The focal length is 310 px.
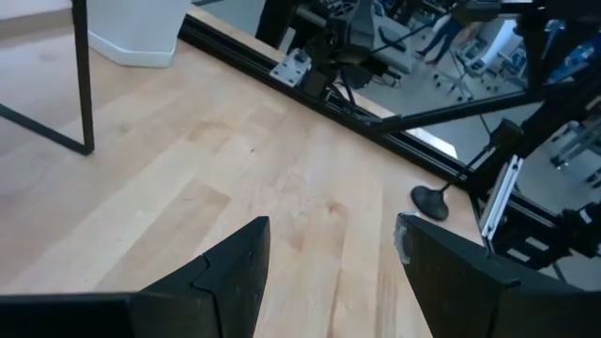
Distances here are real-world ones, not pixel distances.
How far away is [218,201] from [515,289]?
0.303 meters

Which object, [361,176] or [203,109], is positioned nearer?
[203,109]

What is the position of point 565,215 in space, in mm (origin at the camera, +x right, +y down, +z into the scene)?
(547, 90, 625)

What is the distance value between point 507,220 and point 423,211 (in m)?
0.253

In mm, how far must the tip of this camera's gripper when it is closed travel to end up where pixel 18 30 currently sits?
221

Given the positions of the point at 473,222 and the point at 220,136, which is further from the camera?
the point at 473,222

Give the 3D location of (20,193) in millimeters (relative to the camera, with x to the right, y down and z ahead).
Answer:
(-236, 18, 251)

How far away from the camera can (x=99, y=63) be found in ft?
1.346

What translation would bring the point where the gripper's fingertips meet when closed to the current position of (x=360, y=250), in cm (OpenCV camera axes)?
(5.9, 7.4, 25.5)

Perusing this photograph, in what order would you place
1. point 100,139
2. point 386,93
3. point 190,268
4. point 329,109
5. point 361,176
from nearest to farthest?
1. point 190,268
2. point 100,139
3. point 361,176
4. point 329,109
5. point 386,93

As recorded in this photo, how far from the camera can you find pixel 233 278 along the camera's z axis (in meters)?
0.068

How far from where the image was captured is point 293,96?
0.561 metres

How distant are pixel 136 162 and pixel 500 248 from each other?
0.681 m

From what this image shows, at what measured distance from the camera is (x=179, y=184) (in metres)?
0.324

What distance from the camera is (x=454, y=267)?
72 mm

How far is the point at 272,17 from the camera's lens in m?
0.848

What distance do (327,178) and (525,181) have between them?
3.248m

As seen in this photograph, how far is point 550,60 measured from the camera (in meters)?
0.350

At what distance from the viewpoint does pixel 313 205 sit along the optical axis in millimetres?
388

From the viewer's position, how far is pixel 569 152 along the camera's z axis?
369.4 centimetres

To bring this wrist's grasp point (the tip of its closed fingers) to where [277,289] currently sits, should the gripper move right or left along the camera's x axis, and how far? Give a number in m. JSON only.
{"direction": "left", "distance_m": 0.034}

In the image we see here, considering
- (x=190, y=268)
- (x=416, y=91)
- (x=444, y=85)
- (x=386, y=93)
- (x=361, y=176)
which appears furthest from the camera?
(x=444, y=85)

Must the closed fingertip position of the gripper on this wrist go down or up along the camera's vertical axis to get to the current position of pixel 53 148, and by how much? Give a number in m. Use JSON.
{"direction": "up", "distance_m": 0.042}

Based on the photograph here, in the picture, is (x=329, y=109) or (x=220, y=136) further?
(x=329, y=109)

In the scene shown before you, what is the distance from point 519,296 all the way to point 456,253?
1.9 centimetres

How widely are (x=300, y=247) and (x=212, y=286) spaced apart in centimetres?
27.9

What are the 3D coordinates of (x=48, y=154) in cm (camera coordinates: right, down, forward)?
(-24.2, -1.7, 28.5)
